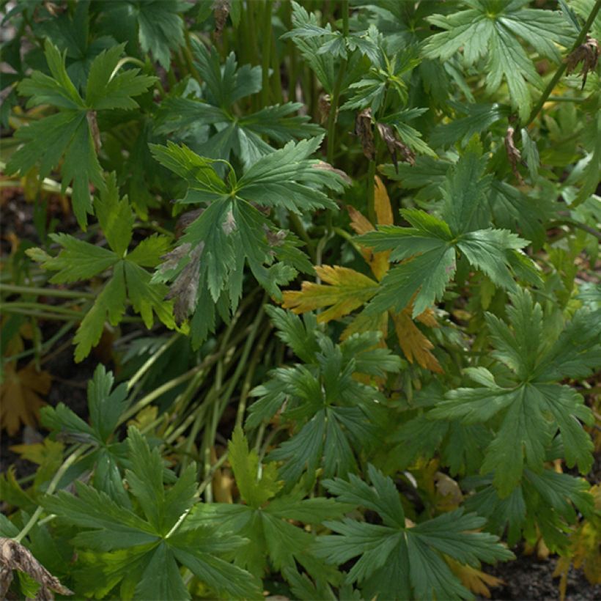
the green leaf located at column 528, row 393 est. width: 105 mm
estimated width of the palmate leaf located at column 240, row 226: 120 mm
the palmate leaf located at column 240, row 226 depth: 672 mm
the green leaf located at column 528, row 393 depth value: 682 mm
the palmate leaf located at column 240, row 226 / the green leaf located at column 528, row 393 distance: 181 mm
